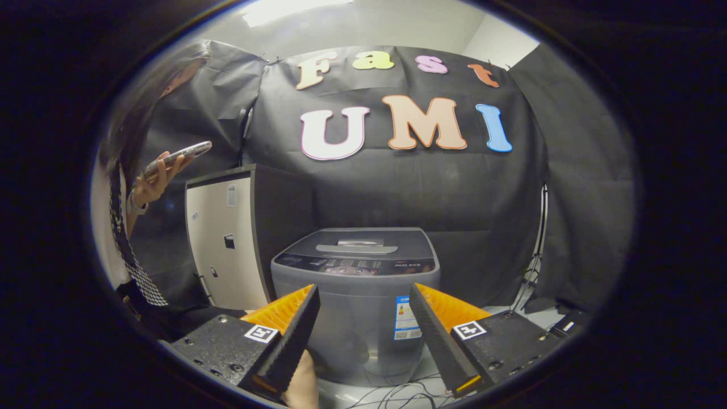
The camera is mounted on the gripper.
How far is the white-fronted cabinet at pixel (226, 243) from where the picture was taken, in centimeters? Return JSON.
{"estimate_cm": 39.4}
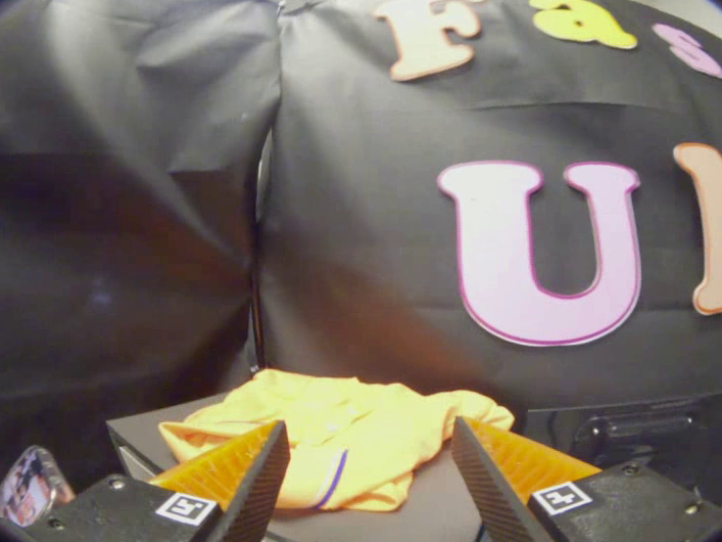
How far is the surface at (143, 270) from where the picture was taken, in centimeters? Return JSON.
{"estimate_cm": 41.8}
